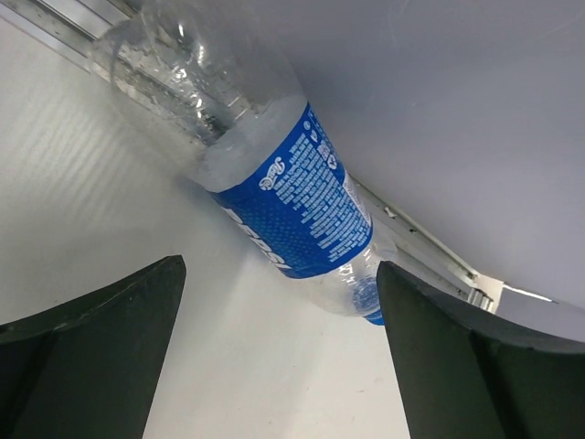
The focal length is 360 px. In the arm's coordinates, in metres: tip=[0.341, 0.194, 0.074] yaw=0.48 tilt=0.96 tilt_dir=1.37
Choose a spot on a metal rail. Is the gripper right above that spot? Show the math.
Metal rail: at (430, 251)
Spot straight below the gripper: (209, 239)
Offset right in the picture ≈ 0.273 m
Offset up in the picture ≈ -0.060 m
Picture right, in the arm's axes = (cos(yaw), sin(yaw)) = (cos(0.48), sin(0.48)) = (0.887, 0.462)
Picture up, in the arm's axes = (-sin(yaw), cos(yaw)) = (-0.462, 0.887)
Move = offset right * picture right + offset up * picture up = 0.273 * (0.887, 0.462) + (-0.060) * (-0.462, 0.887) = (0.270, 0.073) m
New position = tip + move = (0.341, 0.194) + (0.270, 0.073) = (0.611, 0.267) m
Length of the move = sqrt(0.270^2 + 0.073^2) = 0.280 m
Lined up (within 0.02 m)? 0.280 >= 0.02, so no
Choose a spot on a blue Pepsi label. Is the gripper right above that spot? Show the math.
Blue Pepsi label: at (291, 206)
Spot straight below the gripper: (209, 239)
Offset right in the picture ≈ 0.011 m
Offset up in the picture ≈ 0.023 m
Picture right, in the arm's axes = (cos(yaw), sin(yaw)) = (cos(0.48), sin(0.48)) = (0.887, 0.462)
Picture up, in the arm's axes = (-sin(yaw), cos(yaw)) = (-0.462, 0.887)
Move = offset right * picture right + offset up * picture up = 0.011 * (0.887, 0.462) + 0.023 * (-0.462, 0.887) = (-0.001, 0.025) m
New position = tip + move = (0.341, 0.194) + (-0.001, 0.025) = (0.340, 0.219) m
Length of the move = sqrt((-0.001)^2 + 0.025^2) = 0.025 m
Lined up (within 0.02 m)? 0.025 >= 0.02, so no
